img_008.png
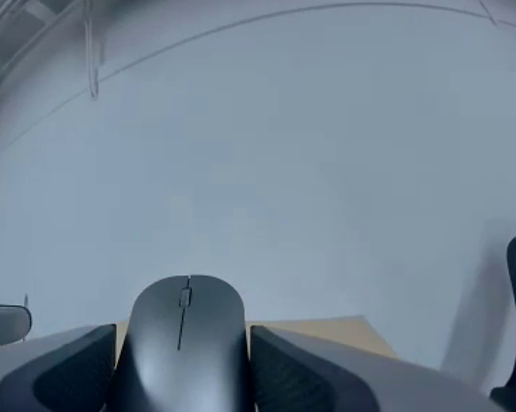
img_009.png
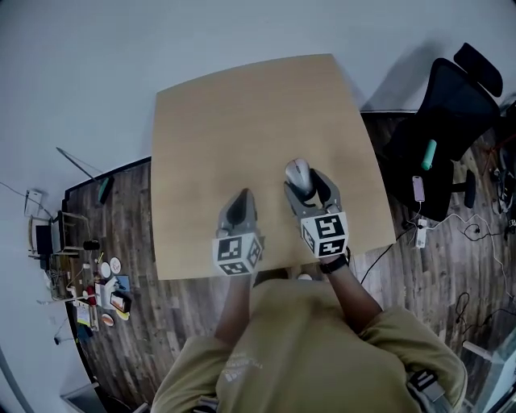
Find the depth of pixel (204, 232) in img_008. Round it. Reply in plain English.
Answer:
Looks like 31 in.
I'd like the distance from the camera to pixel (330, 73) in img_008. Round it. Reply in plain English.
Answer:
Looks like 33 in.
